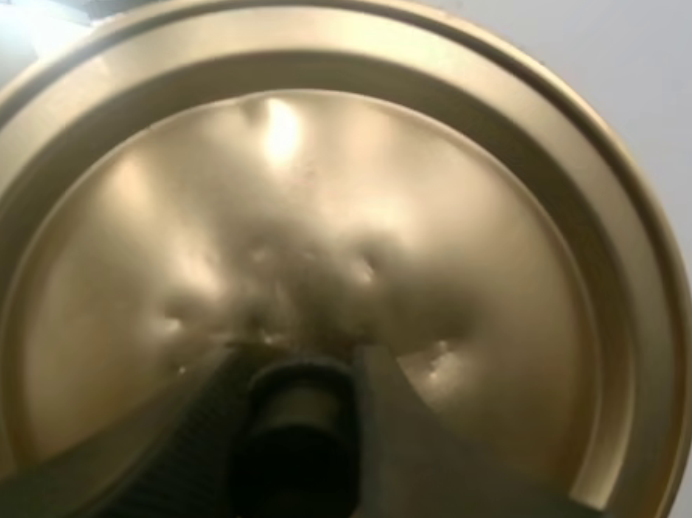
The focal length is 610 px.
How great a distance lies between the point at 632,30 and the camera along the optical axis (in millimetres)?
285

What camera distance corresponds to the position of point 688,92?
0.957 ft

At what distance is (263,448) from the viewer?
0.11m

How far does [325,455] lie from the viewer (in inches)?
4.27

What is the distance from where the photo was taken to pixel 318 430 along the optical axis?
108 mm

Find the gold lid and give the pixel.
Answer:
(304,259)

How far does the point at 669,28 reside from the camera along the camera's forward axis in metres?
0.28

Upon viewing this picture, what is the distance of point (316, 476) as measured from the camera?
0.11 metres

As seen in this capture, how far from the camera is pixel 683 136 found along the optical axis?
0.30 meters
